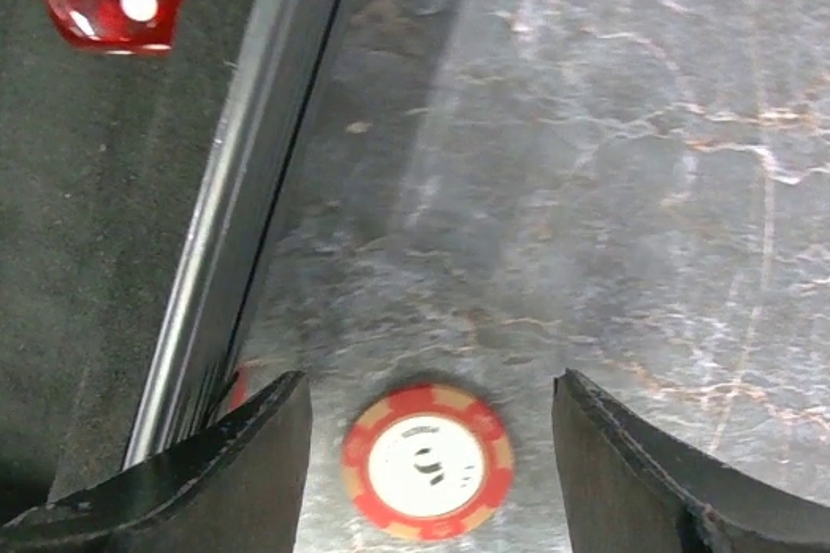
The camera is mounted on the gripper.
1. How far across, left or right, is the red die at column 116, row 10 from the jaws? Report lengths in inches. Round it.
The left/right gap between the gripper fingers and the red die at column 116, row 10 measures 2 in to the left.
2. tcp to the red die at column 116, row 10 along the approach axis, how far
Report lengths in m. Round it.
The gripper's remaining advance to be level with the red die at column 116, row 10 is 0.04 m.
